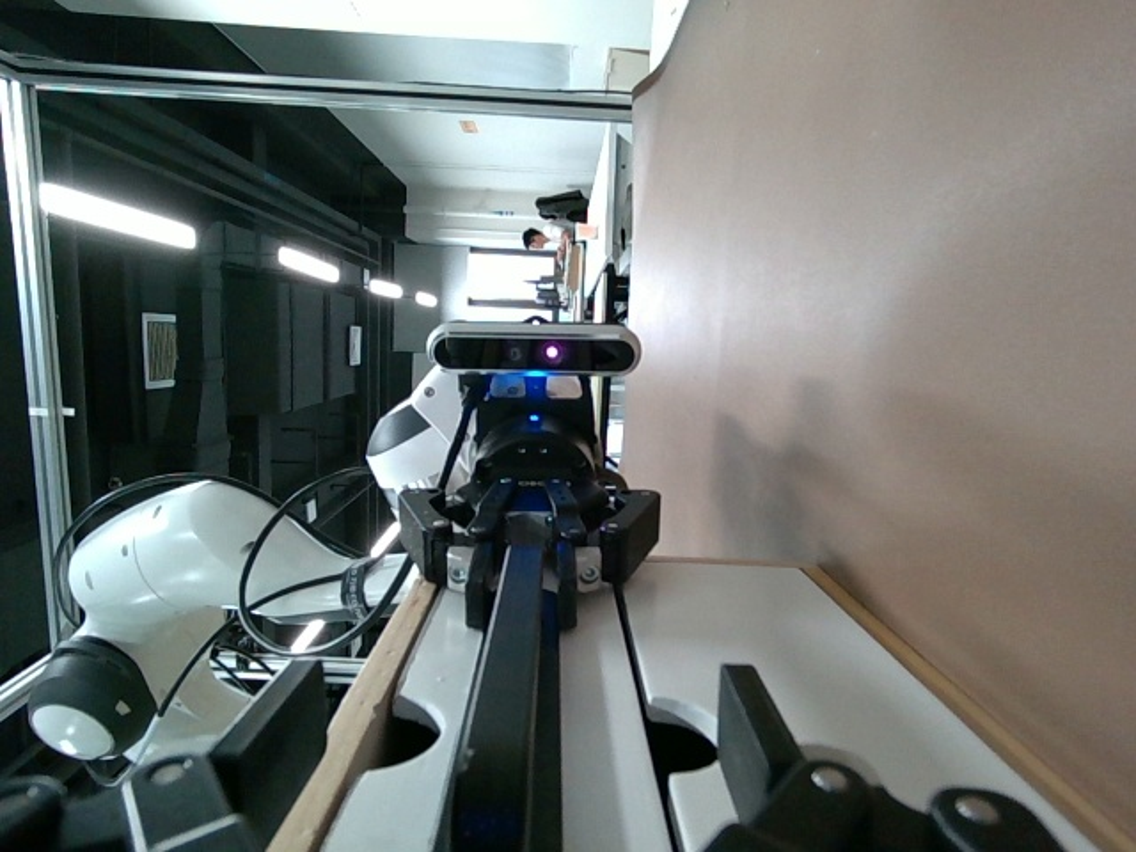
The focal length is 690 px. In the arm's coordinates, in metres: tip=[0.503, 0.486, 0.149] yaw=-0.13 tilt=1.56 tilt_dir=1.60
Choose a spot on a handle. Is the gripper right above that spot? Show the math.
Handle: at (515, 673)
Spot straight below the gripper: (527, 678)
Gap right in the picture: about 0.001 m
Gap up in the picture: about 0.000 m
Picture right, in the arm's axes = (cos(yaw), sin(yaw)) = (cos(-0.13), sin(-0.13)) = (0.992, -0.130)
Picture up, in the arm's axes = (-sin(yaw), cos(yaw)) = (0.130, 0.992)
Move = gap right * picture right + gap up * picture up = 0.001 * (0.992, -0.130) + 0.000 * (0.130, 0.992) = (0.001, 0.000) m
New position = tip + move = (0.503, 0.486) + (0.001, 0.000) = (0.504, 0.486) m
Length of the move = sqrt(0.001^2 + 0.000^2) = 0.001 m
Lined up (within 0.02 m)? 0.001 < 0.02, so yes
